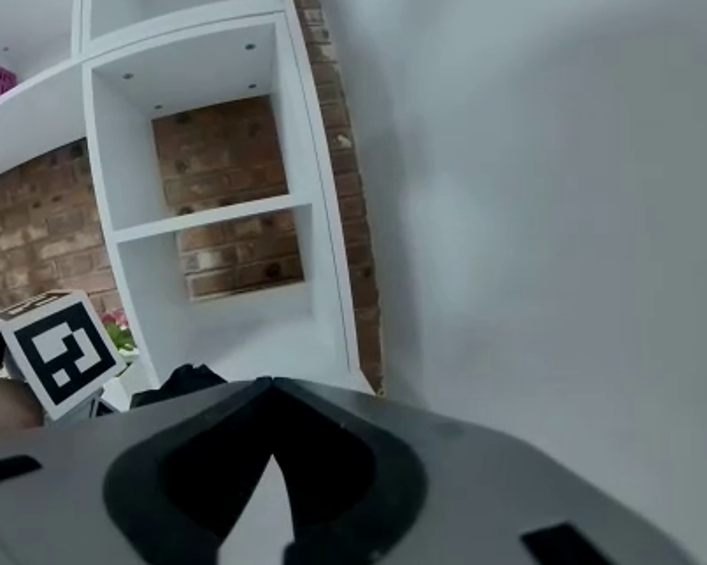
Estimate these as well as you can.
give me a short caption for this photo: A tilted wrist-camera view of a gripper in front of white shelves, exposed brick and a plain pale wall.
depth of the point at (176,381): 22.8 cm
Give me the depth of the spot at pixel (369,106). 51.8 cm
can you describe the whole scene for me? The view is tilted, with a grey and black gripper along the bottom and a large plain pale wall filling the right side. On the left are empty white shelves with brick showing behind them. A white cube with a black and white square marker sits at the lower left, with some pink flowers and green leaves just behind it.
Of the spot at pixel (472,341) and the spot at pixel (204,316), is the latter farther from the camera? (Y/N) Y
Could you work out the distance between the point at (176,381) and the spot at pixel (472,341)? 42.0 cm
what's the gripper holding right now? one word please nothing
